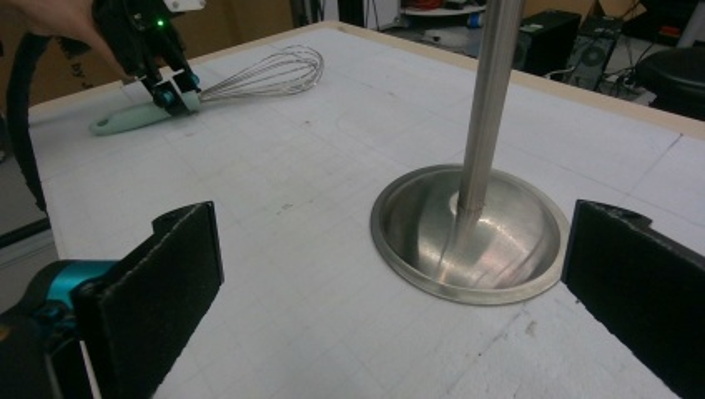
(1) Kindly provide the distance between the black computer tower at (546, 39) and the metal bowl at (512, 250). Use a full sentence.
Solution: The straight-line distance between the black computer tower at (546, 39) and the metal bowl at (512, 250) is 1638 mm.
